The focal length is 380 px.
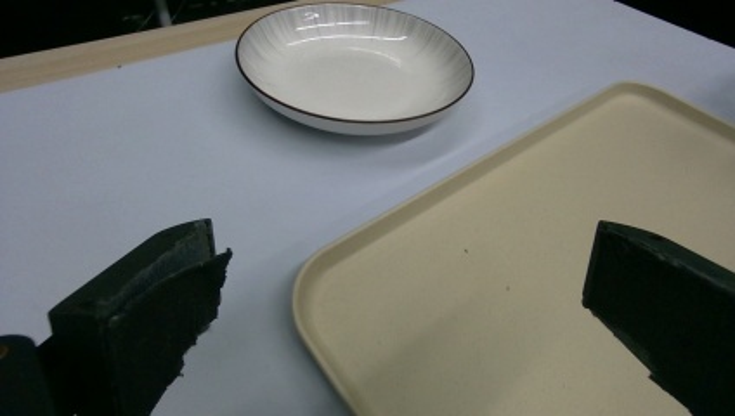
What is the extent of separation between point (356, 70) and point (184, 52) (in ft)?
0.497

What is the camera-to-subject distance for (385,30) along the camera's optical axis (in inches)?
13.82

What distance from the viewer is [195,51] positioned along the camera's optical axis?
1.093ft

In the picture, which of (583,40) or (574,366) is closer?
(574,366)

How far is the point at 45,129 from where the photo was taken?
25.6 cm

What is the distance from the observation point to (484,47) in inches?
15.74

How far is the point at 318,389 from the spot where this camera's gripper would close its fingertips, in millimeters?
94

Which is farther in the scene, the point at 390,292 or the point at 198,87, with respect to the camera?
the point at 198,87

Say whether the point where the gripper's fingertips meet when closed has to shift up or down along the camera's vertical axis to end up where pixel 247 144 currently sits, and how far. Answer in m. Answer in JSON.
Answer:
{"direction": "up", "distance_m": 0.052}

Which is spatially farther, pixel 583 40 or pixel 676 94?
pixel 583 40

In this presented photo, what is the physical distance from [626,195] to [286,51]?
289 mm

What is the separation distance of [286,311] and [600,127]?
0.291 m

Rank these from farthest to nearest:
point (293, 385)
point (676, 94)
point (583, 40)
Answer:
point (583, 40), point (676, 94), point (293, 385)

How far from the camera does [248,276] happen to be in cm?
19.9

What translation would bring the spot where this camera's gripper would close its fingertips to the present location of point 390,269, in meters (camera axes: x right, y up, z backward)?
(0.003, -0.026, -0.091)

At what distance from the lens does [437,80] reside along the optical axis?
1.052 ft

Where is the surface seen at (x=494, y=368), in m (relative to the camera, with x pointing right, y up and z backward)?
(0.060, -0.075, -0.176)

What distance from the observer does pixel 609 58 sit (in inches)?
16.32

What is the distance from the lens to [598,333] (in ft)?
0.630

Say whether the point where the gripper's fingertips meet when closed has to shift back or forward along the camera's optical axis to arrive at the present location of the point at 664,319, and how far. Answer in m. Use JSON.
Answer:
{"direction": "back", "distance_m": 0.044}

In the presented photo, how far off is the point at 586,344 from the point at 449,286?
0.072 meters

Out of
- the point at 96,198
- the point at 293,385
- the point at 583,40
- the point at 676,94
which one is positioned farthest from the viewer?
the point at 583,40

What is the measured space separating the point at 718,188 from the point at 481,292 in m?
0.222

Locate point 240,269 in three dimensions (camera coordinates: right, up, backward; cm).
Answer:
(-6.8, -3.3, -20.1)

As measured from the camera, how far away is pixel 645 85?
34.4cm

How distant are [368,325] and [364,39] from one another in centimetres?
27.3

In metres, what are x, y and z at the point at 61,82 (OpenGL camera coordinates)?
(-0.237, 0.098, -0.288)
